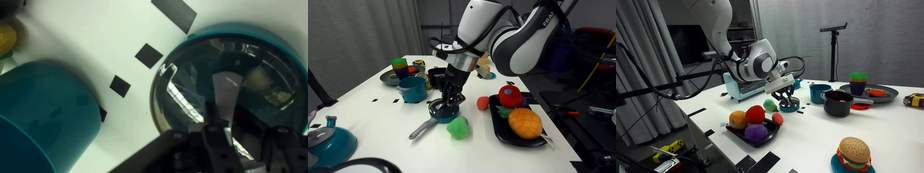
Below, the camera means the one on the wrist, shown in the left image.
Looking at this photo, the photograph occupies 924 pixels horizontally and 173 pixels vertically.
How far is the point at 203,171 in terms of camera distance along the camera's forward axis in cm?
12.1

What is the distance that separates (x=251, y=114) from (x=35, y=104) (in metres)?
0.173

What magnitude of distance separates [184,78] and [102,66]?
0.102 metres

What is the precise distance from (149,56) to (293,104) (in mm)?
119

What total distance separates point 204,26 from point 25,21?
0.570ft

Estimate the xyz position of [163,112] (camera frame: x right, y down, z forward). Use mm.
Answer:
(8, 20, 189)

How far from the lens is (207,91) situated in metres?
0.167

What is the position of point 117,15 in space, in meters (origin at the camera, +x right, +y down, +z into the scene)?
(-0.029, -0.058, 0.204)

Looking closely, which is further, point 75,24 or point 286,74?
point 75,24

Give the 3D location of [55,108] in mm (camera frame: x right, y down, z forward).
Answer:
(-86, 19, 226)

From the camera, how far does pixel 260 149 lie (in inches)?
4.49

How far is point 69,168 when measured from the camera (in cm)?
23.7

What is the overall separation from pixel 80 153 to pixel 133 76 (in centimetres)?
9.5

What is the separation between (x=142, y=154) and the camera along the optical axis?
108 mm

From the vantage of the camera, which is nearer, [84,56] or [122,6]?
[122,6]

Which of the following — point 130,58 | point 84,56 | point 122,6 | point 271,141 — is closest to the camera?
point 271,141

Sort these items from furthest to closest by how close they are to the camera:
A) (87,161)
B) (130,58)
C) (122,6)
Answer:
(87,161) > (130,58) > (122,6)

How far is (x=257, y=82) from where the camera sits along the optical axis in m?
0.153

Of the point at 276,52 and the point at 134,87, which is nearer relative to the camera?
the point at 276,52

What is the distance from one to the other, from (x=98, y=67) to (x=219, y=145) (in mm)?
168

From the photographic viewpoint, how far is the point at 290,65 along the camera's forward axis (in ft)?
0.470

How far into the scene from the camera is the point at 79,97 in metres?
0.249

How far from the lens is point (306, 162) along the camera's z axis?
88mm
